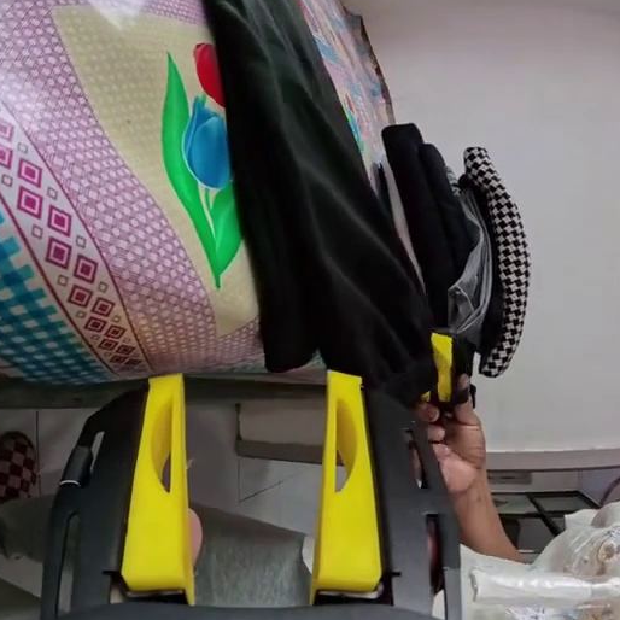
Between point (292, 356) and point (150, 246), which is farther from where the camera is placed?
point (292, 356)

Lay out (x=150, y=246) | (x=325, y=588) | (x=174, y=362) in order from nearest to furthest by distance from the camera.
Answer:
1. (x=325, y=588)
2. (x=150, y=246)
3. (x=174, y=362)

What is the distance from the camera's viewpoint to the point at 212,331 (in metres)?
0.178

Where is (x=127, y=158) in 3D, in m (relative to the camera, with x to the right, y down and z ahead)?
(-0.076, -0.070, 0.130)

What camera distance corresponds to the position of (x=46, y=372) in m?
0.131

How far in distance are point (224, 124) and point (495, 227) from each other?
678 millimetres

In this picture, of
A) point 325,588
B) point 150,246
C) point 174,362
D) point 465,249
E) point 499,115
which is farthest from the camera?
point 499,115

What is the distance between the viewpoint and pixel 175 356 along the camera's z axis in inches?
6.70

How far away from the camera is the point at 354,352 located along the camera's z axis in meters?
0.210

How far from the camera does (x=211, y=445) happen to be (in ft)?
4.209

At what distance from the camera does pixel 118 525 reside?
0.057 metres

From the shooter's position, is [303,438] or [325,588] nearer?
[325,588]

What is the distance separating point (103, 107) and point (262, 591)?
37.6cm

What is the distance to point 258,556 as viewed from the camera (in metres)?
0.279

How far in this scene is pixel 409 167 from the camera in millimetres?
728

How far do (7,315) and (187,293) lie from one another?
0.257 ft

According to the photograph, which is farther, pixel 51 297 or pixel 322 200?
pixel 322 200

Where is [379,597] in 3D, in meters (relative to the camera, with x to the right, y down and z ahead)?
(0.017, 0.058, 0.054)

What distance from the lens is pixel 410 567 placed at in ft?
0.189

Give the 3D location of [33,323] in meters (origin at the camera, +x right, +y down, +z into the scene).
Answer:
(-0.104, 0.000, 0.102)

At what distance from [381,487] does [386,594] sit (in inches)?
1.06

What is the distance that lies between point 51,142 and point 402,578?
0.163 m
